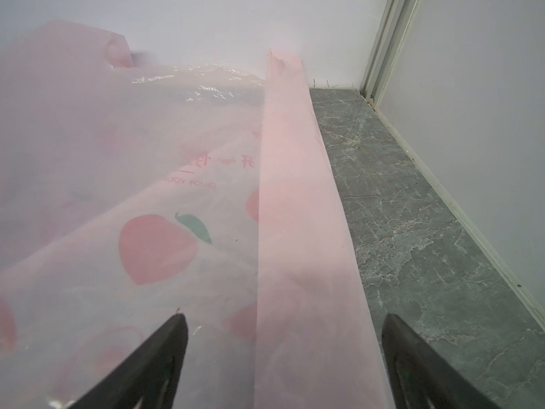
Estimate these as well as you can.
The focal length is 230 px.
Can you tell me whether the surface at <364, 21> or the surface at <132, 304> is closer to the camera?
Answer: The surface at <132, 304>
Can you tell me whether the surface at <452, 93> or the surface at <200, 158> is closer to the camera?
Answer: The surface at <200, 158>
Can you tell me whether the surface at <148, 288> or the surface at <433, 237> is closer to the camera?
Answer: The surface at <148, 288>
How far away from the viewer does the surface at <441, 235> sit?
Answer: 21.5 cm
Roughly how far is the surface at <433, 237> from the surface at <364, 21> in the actual scene?
Answer: 30.9 cm
In three-dimensional space, how far apart are the surface at <148, 288> and the surface at <200, 158>?
Answer: 13.7 cm
